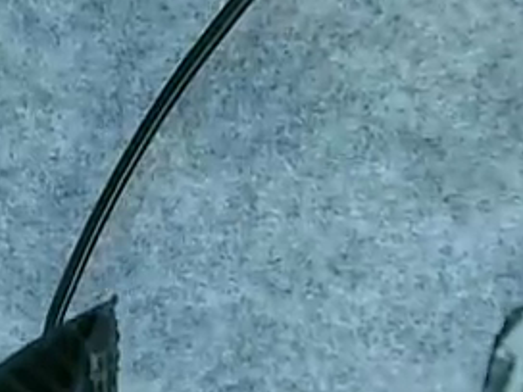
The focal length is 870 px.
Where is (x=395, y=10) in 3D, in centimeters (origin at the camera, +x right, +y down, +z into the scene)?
(2.4, -3.4, 16.6)

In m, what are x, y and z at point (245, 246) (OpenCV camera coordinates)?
(-0.003, 0.011, 0.181)

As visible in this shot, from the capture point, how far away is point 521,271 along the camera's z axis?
0.17 m

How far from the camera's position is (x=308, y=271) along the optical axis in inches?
7.12

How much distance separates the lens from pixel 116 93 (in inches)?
6.99

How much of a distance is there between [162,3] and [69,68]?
24 millimetres

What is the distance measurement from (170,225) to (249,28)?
0.04 metres

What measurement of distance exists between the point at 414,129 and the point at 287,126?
0.95 inches

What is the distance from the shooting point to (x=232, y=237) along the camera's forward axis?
0.595ft

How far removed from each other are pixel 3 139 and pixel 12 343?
4.8 cm

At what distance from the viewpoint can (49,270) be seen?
0.19m

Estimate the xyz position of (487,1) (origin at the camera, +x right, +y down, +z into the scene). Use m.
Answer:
(0.040, -0.035, 0.164)

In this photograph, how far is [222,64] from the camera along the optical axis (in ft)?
0.57

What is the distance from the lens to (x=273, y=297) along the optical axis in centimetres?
18.3

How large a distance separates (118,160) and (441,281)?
0.229ft

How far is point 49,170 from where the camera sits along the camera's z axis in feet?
0.60

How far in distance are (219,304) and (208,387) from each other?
0.02 metres

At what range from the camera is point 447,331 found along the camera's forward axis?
0.590 feet
